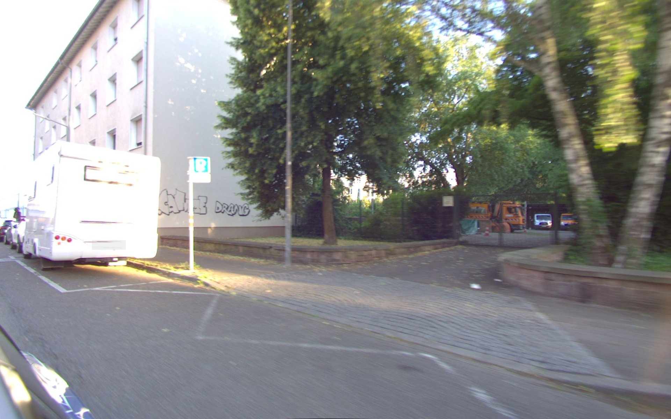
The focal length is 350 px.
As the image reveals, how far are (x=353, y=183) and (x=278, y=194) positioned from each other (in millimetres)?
3763

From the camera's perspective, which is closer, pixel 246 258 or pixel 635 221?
pixel 635 221

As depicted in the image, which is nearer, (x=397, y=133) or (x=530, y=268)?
(x=530, y=268)

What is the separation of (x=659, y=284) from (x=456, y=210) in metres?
10.0

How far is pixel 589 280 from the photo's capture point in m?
5.37

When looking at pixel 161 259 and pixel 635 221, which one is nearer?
pixel 635 221

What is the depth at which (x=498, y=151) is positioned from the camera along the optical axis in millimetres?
29961

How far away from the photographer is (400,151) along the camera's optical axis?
12.3 m

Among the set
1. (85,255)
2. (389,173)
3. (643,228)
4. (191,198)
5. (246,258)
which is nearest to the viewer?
(643,228)

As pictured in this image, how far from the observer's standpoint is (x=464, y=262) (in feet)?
32.7

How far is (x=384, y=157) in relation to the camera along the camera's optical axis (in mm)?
12910

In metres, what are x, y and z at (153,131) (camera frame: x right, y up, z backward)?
(-8.09, 3.42, -15.99)

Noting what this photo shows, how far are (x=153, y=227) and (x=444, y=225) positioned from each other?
38.3 ft

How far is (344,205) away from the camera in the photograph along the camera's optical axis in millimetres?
19603

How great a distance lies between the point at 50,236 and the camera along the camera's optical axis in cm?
805

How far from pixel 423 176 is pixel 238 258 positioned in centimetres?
2480

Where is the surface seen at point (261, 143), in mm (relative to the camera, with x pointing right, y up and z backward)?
(-2275, 2085, -11578)

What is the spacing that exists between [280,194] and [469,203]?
8730 mm

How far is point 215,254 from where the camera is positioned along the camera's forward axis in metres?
12.8

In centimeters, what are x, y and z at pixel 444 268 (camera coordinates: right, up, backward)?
(282, -146, -866)

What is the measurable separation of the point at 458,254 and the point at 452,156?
20691mm

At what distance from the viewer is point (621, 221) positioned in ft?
34.9

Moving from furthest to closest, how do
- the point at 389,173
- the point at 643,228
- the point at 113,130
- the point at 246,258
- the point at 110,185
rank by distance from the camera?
the point at 113,130 > the point at 389,173 > the point at 246,258 > the point at 110,185 > the point at 643,228
